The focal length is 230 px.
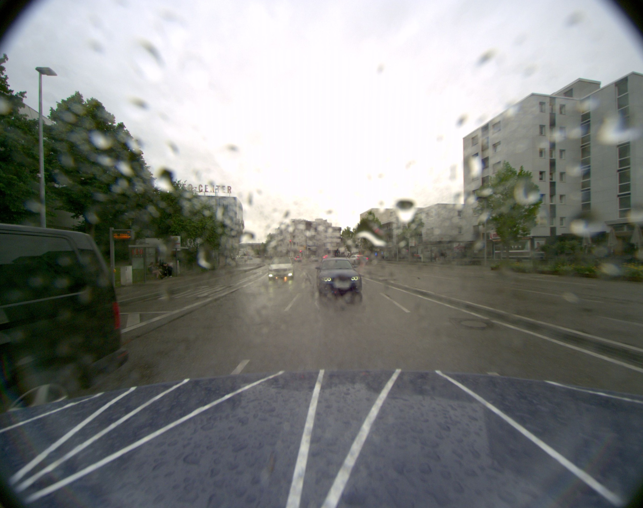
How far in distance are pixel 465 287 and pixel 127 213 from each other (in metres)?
31.6

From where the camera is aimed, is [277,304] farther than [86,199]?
No

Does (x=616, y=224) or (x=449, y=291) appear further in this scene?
(x=616, y=224)

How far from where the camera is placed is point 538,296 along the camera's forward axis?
7.43 metres

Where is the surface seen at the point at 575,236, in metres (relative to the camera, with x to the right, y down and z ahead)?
(29.76, -2.33, 26.61)

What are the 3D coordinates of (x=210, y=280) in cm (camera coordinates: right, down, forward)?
(-815, 173, 1639)

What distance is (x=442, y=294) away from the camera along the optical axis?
333 inches

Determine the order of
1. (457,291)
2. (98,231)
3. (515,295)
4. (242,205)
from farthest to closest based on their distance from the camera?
(242,205) > (98,231) > (457,291) > (515,295)

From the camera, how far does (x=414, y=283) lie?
1177cm

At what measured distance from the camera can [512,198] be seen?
18511 millimetres

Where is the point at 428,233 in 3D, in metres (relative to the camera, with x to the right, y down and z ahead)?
(18.16, -3.95, 38.82)

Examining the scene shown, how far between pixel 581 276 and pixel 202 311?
55.6ft

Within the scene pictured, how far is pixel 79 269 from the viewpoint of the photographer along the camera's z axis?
2.33 m

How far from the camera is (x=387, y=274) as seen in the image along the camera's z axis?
16.9 metres

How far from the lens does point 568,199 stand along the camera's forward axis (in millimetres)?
27930

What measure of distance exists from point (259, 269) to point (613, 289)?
92.5 ft

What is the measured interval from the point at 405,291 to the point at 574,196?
3469 centimetres

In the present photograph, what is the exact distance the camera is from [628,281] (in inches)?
367

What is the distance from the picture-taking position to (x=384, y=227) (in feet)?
189

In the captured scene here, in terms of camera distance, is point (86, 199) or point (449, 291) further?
point (86, 199)

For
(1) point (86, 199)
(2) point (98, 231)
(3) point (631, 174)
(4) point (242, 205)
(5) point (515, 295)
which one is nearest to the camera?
(5) point (515, 295)

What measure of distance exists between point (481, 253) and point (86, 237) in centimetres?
4743

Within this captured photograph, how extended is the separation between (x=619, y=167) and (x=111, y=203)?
51472mm
